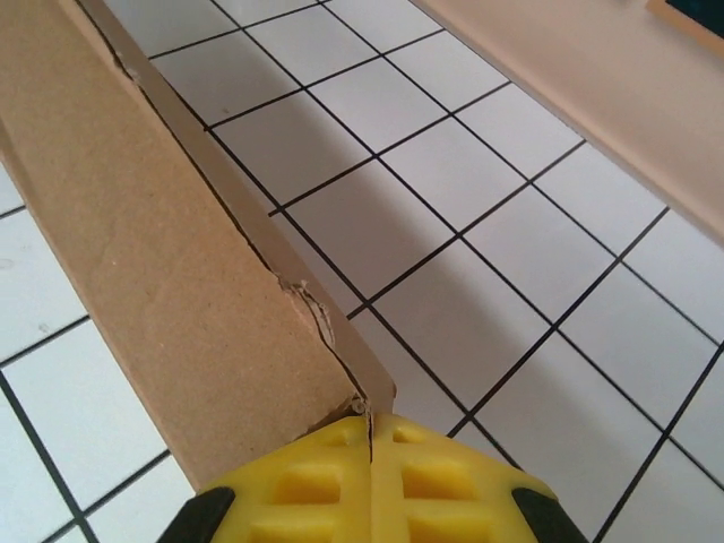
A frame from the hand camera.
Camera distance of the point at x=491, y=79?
About 0.464 m from the camera.
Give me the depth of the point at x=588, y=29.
Roughly 0.424 m.
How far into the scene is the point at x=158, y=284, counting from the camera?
Close to 0.132 m.
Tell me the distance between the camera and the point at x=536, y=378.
About 0.306 m from the camera.
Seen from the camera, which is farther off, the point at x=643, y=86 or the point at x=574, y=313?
The point at x=643, y=86 lies farther out.
